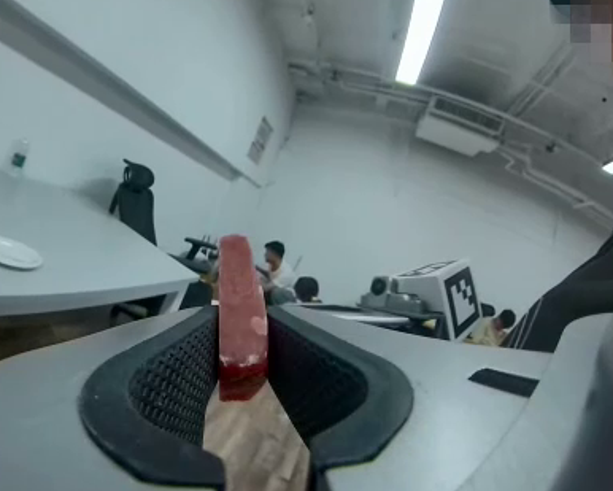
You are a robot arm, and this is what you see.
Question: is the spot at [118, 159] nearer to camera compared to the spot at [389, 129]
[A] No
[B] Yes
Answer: [B]

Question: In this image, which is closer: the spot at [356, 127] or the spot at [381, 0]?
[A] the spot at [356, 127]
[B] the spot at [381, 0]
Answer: [B]

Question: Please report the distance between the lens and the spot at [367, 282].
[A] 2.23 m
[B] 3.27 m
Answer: [B]

